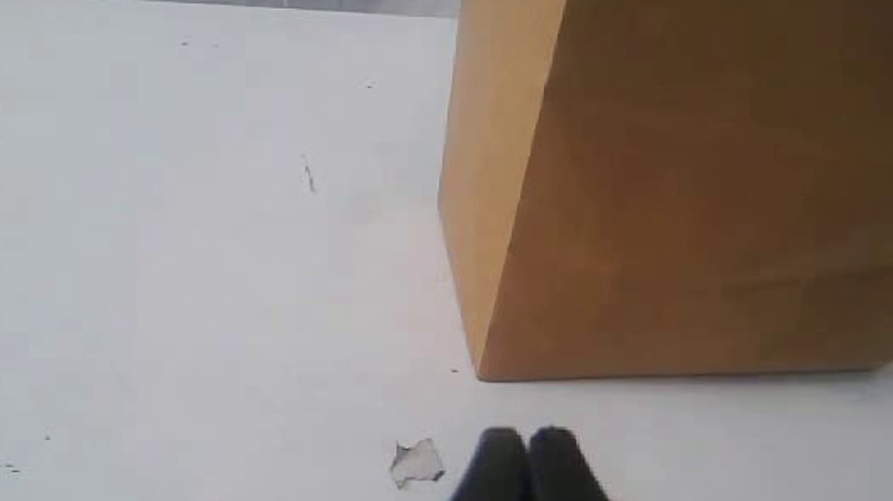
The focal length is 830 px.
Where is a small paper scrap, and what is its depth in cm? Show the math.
Position in the image: (412, 464)
Endpoints: (391, 468), (439, 457)
Apparent span = √((439 - 391)² + (468 - 457)²) = 49 px
True span ≈ 1.9 cm
Distance from the camera = focal length × true span / apparent span = 830 × 1.9 / 49 = 32.2 cm
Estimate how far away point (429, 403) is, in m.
0.351
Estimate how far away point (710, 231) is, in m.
0.322
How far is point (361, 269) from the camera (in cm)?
41.9
